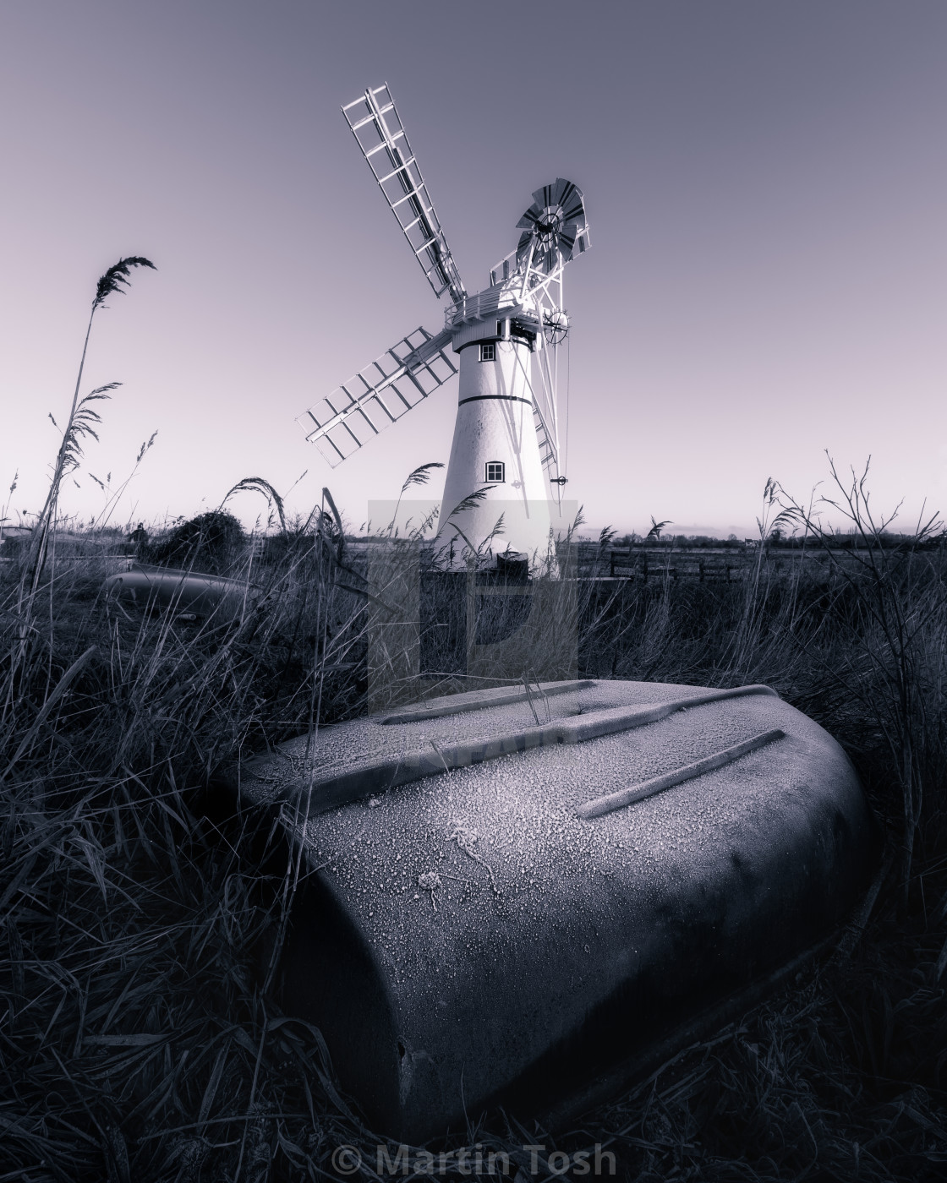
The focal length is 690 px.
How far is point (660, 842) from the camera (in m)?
2.30
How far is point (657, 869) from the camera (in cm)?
221.7
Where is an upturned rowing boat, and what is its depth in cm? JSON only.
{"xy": [552, 885], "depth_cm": 205.2}
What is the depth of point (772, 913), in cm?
243.5
